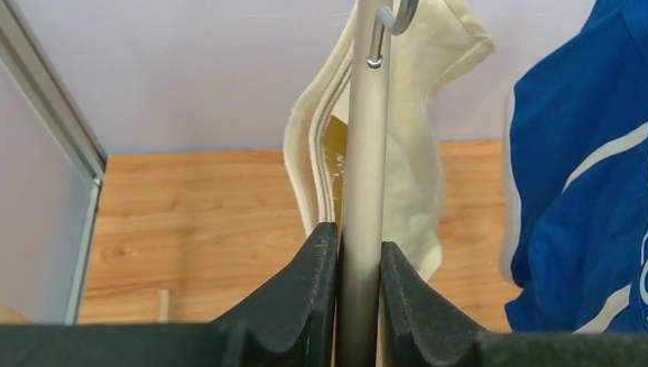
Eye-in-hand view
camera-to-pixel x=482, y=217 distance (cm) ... 66.8
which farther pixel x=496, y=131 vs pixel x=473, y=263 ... pixel x=496, y=131
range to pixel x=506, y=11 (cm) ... 53.8
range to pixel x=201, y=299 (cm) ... 59.9
